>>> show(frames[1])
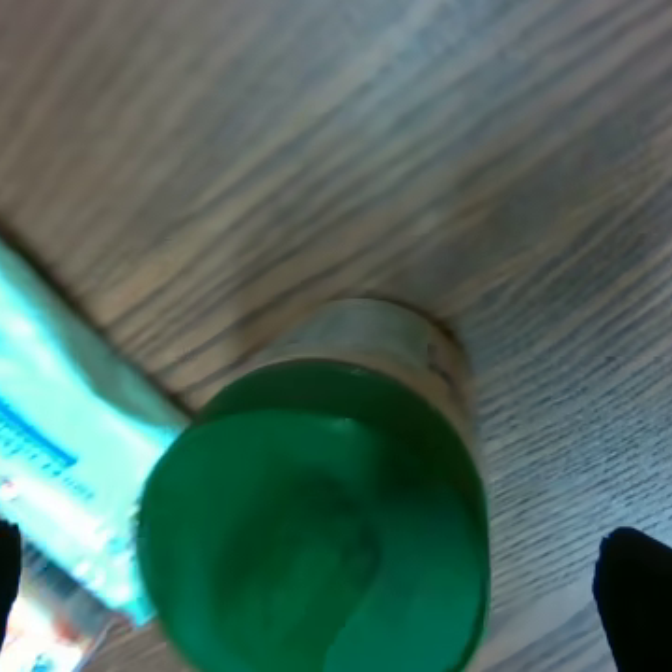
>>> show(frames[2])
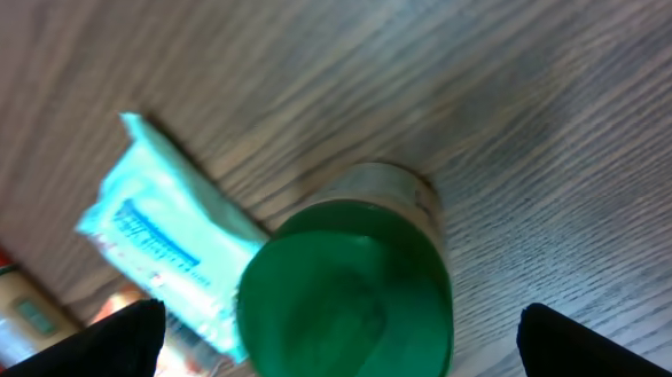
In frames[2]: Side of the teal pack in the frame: left.
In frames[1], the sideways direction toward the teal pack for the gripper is left.
